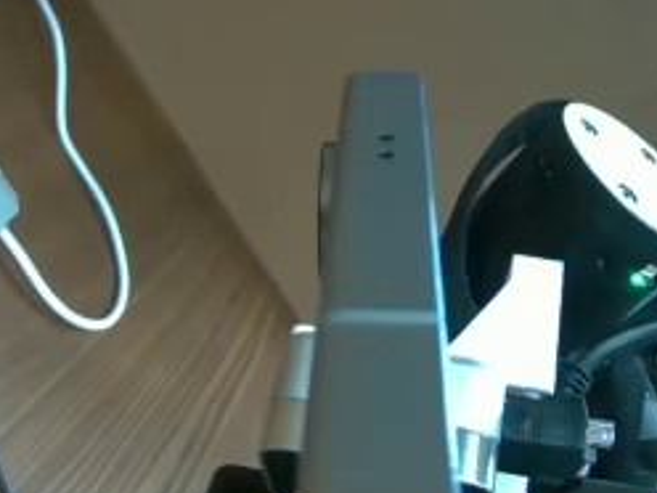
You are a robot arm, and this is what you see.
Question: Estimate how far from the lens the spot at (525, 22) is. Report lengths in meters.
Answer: about 0.909 meters

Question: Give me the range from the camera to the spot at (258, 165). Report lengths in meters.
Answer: about 1.013 meters

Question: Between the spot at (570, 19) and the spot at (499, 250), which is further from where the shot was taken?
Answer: the spot at (570, 19)

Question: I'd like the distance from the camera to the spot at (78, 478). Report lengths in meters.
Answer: about 0.591 meters

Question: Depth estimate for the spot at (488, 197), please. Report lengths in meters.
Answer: about 0.246 meters

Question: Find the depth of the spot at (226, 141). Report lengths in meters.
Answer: about 1.009 meters

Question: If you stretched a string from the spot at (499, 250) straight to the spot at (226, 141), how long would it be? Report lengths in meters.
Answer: about 0.799 meters

